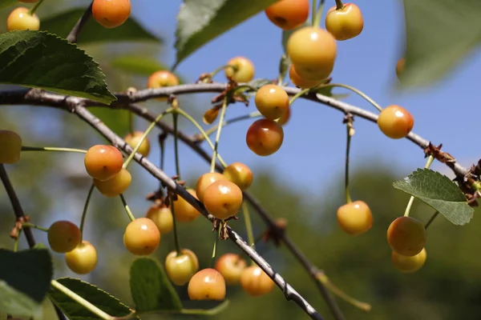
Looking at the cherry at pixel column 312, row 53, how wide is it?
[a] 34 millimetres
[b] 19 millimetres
[b] 19 millimetres
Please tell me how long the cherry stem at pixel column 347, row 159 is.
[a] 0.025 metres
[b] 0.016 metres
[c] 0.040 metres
[c] 0.040 metres
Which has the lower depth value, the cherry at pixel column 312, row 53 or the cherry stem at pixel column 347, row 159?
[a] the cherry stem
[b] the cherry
[b] the cherry
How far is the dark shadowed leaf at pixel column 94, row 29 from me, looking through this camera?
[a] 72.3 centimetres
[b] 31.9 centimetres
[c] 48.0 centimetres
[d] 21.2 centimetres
[c] 48.0 centimetres
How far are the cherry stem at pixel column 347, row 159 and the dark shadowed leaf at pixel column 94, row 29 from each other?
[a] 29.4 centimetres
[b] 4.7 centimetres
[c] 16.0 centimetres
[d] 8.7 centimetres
[c] 16.0 centimetres
